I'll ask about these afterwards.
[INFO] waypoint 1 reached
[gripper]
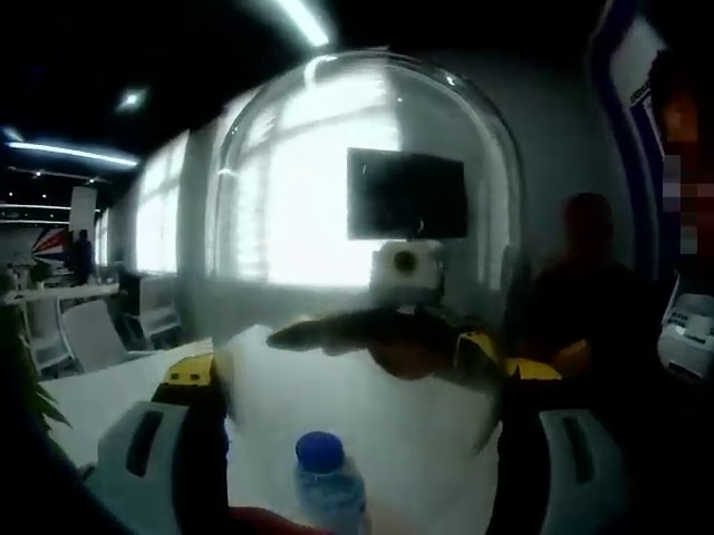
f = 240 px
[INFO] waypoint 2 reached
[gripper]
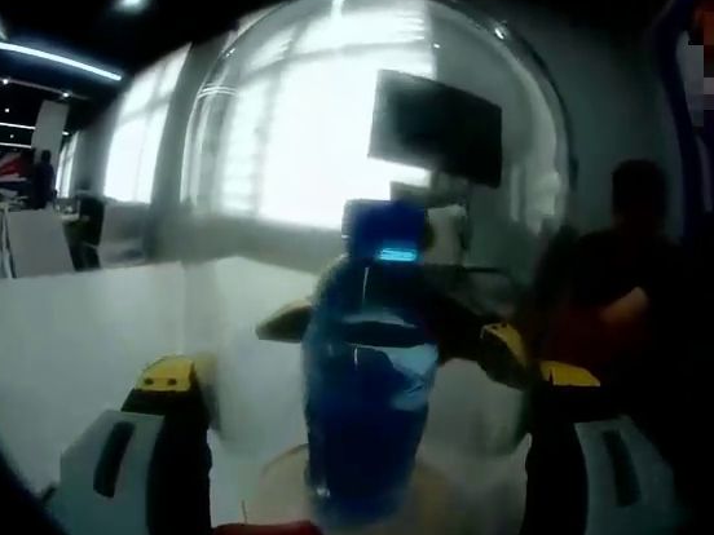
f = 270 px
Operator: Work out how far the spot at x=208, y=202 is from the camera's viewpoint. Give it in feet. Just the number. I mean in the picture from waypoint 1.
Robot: 6.0
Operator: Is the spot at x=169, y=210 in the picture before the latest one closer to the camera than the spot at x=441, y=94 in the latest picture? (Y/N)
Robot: N
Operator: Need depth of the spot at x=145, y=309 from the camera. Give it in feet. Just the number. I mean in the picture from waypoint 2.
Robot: 1.5
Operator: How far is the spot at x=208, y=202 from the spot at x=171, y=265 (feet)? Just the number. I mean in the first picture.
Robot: 3.1
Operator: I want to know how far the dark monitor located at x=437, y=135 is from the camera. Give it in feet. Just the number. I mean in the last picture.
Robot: 3.1
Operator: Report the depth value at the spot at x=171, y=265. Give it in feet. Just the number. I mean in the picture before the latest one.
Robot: 6.6
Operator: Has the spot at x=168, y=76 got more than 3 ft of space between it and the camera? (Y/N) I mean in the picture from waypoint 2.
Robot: Y
